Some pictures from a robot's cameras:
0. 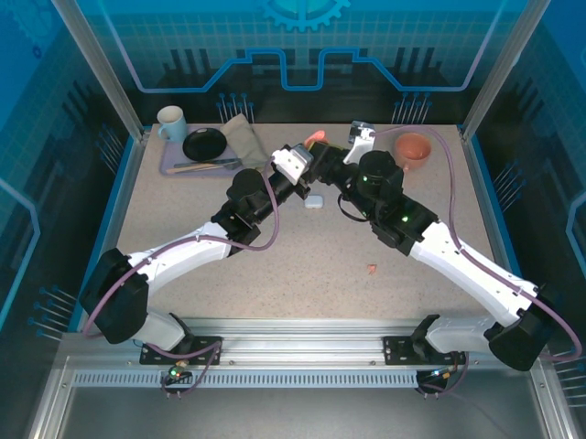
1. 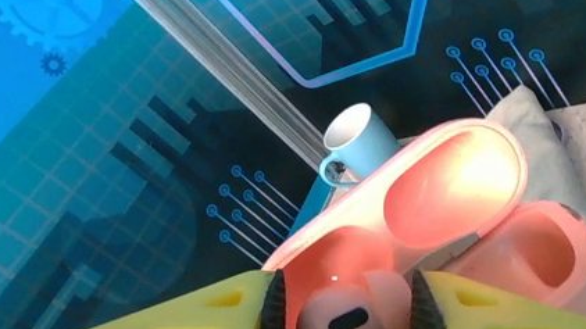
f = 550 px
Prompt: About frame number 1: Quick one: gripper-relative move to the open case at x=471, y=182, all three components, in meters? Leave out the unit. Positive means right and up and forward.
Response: 0.024, 0.011, 0.018

